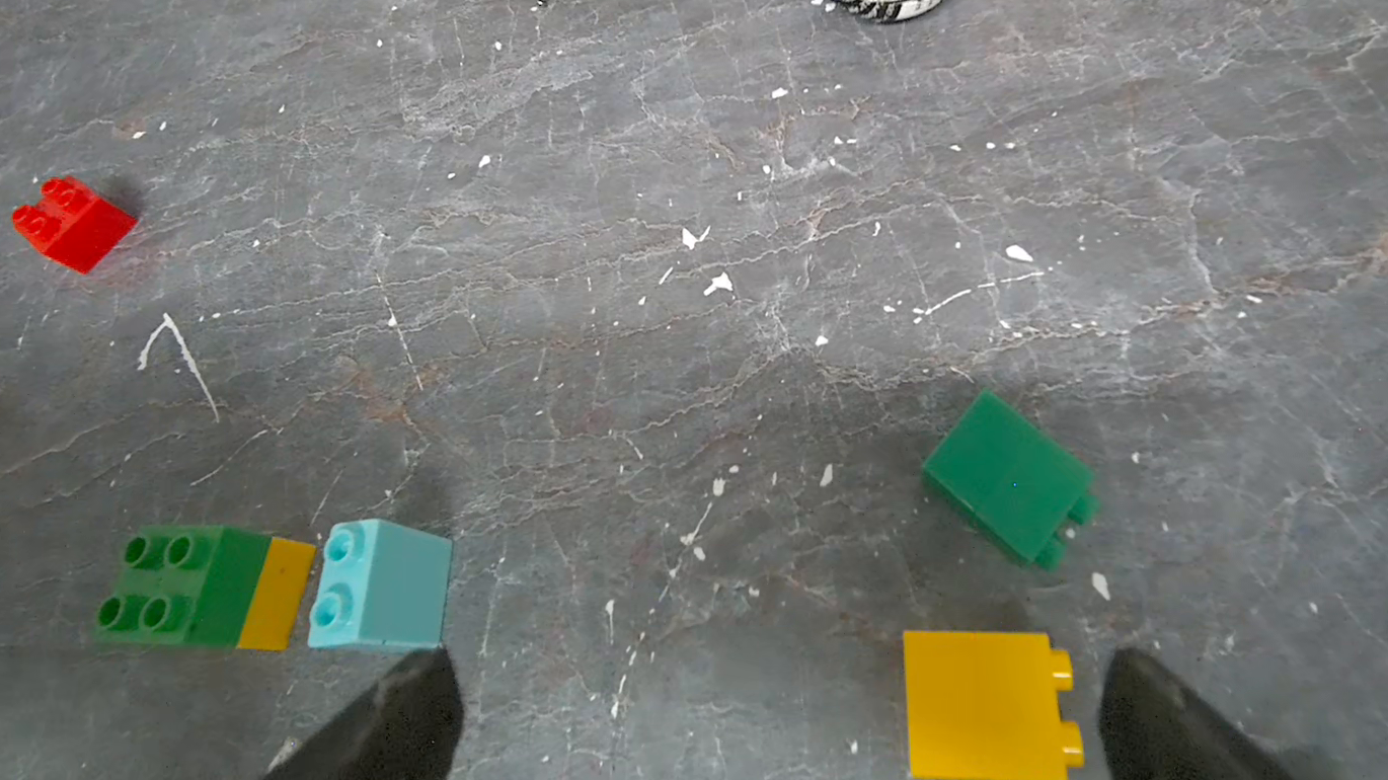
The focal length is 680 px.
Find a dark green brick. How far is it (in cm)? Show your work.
Location: (1002, 473)
Opposite edges: (978, 527), (1051, 438)
Size in pixels = √((1051 − 978)² + (527 − 438)²) = 115 px
Actual size ≈ 3.3 cm
Depth = focal length × actual size ÷ size in pixels = 680 × 3.3 ÷ 115 = 19.5 cm
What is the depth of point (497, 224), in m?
0.29
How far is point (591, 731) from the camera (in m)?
0.20
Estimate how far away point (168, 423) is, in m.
0.28
